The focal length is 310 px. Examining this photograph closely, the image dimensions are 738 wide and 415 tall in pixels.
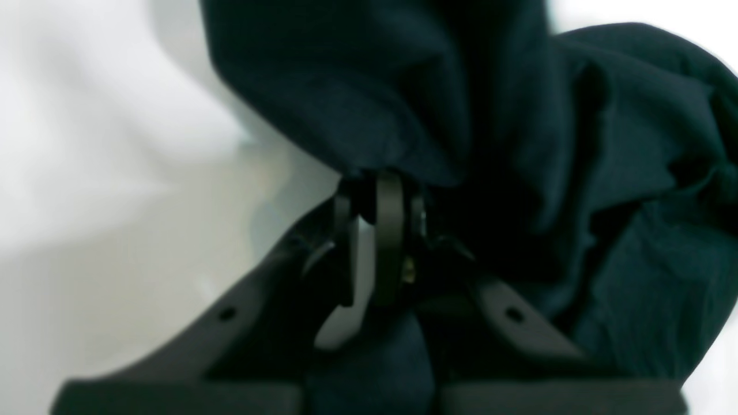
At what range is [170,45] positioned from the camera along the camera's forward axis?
0.422ft

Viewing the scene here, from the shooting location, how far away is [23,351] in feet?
0.35

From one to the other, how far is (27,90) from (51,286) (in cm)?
7.3

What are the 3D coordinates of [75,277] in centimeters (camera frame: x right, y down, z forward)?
(-10.9, 2.4, 11.2)

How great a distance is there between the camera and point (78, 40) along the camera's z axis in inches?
4.69

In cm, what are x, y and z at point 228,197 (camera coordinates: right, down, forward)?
(-6.0, -0.6, 12.8)

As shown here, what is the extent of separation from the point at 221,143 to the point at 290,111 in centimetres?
3.4

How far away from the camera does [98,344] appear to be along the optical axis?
11.1 centimetres

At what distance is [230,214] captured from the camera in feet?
0.42

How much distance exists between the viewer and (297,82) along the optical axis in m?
0.12

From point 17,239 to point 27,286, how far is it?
1.7 cm

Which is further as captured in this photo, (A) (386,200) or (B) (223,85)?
(B) (223,85)

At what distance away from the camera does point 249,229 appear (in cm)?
12.9

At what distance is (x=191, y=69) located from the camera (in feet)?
0.43

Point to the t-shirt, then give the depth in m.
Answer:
[519,115], 0.136 m

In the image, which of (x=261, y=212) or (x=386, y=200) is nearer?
(x=386, y=200)

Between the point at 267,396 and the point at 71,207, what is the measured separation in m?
0.13
